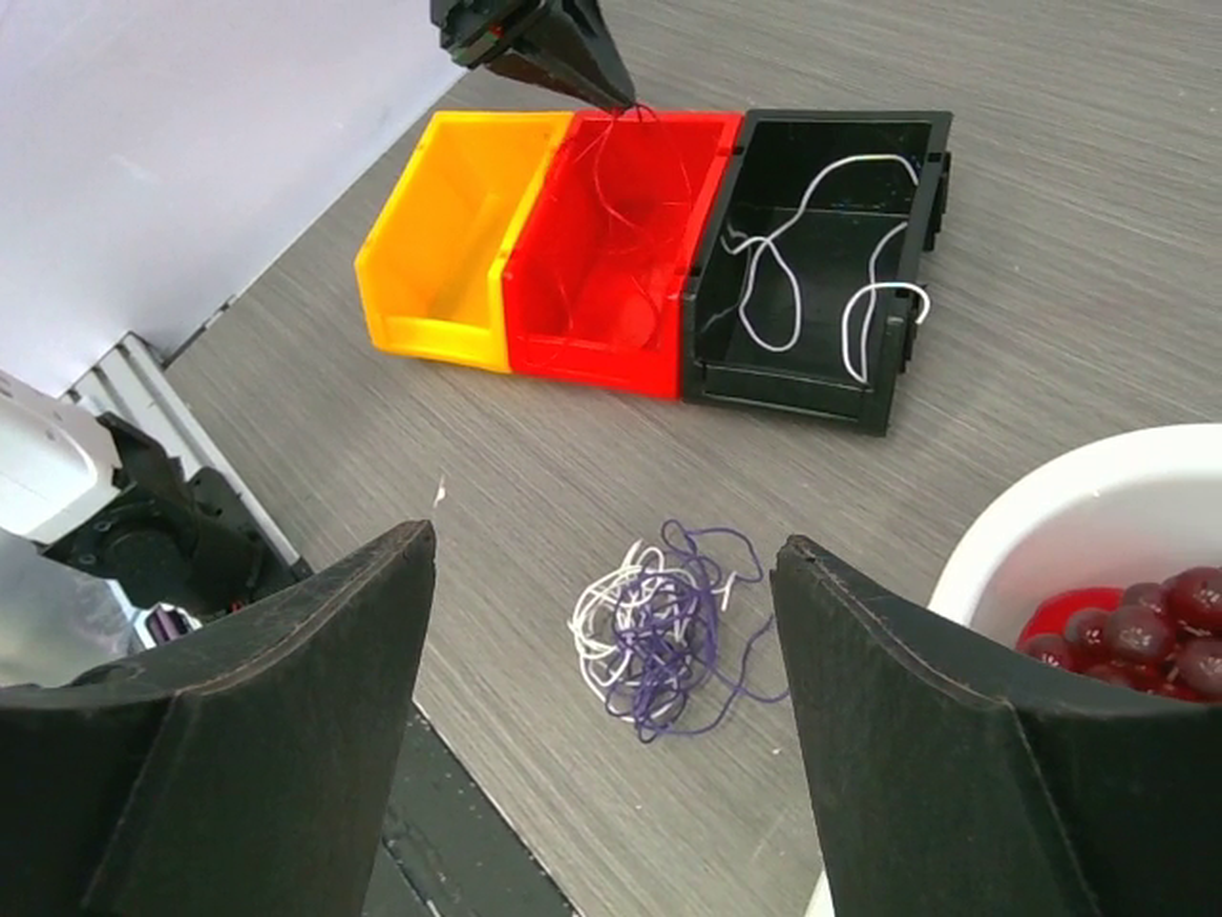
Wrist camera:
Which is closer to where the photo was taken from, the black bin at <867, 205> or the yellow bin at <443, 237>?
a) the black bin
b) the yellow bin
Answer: a
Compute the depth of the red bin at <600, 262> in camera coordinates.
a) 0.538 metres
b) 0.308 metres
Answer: a
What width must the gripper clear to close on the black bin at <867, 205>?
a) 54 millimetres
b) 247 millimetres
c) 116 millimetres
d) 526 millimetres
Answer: c
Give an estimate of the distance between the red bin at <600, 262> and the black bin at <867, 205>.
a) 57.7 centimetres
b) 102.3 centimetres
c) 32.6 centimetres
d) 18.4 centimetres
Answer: d
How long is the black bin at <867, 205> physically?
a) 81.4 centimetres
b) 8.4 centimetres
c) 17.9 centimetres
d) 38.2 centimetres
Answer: c
